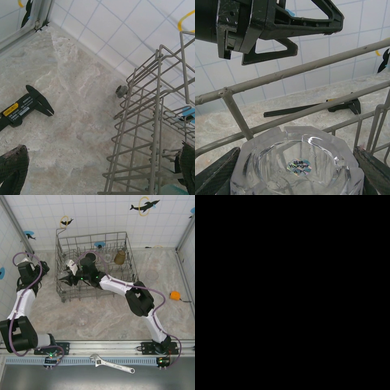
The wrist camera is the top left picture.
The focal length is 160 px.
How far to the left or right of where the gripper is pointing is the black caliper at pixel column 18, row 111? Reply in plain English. The side offset from the fingertips to the black caliper at pixel column 18, row 111 works out to 15 cm left.
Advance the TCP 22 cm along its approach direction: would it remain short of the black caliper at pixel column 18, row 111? no
